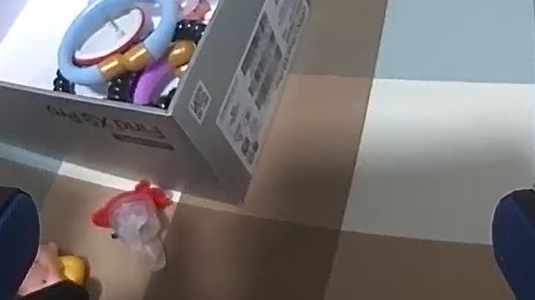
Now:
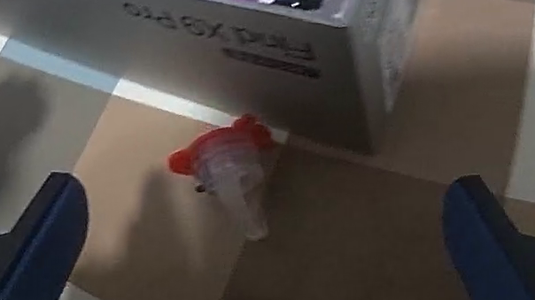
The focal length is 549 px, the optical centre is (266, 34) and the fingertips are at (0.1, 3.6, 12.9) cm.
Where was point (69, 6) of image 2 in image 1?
[19, 110]
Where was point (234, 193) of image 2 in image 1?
[137, 238]
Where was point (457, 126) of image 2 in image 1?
[305, 178]
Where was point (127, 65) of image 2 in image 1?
[66, 151]
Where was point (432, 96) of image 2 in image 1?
[286, 157]
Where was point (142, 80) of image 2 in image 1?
[77, 161]
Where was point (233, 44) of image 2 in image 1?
[117, 131]
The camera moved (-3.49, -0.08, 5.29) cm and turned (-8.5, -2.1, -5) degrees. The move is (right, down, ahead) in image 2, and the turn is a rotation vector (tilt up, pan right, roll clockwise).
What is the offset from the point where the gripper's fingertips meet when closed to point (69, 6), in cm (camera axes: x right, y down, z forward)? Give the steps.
Match in image 1: (19, 110)
Lens distortion: too large to triangulate
Estimated depth ~ 14.1 cm
Right of the camera ~ -5.3 cm
Down from the camera ~ -0.8 cm
Offset = (right, down, depth) - fingertips = (-5.3, -0.8, 14.1) - (0.1, 3.6, 12.9) = (-5.4, -4.4, 1.2) cm
Would closing now pinch that exact spot? no
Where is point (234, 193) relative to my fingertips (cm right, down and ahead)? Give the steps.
Match in image 1: (137, 238)
Lens distortion: too large to triangulate
Estimated depth ~ 13.3 cm
Right of the camera ~ -0.8 cm
Down from the camera ~ 4.0 cm
Offset = (right, down, depth) - fingertips = (-0.8, 4.0, 13.3) - (0.1, 3.6, 12.9) = (-0.9, 0.4, 0.4) cm
Would closing now pinch that exact spot? yes
